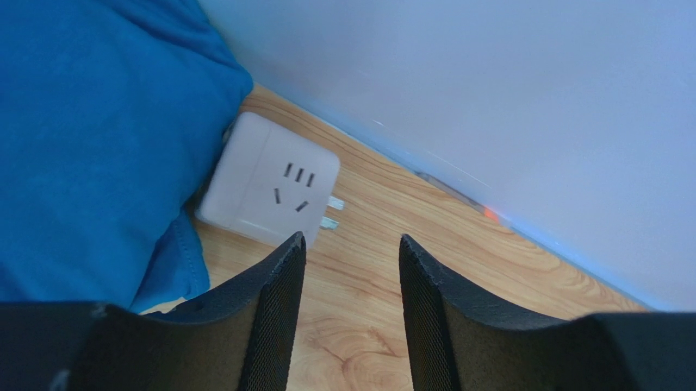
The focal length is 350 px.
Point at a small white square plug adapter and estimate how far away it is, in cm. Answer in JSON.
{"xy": [269, 183], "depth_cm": 19.5}
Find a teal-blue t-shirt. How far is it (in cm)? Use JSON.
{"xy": [98, 139], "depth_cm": 13.6}
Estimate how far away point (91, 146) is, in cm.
13.5
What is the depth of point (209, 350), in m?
0.052
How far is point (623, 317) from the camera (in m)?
0.033
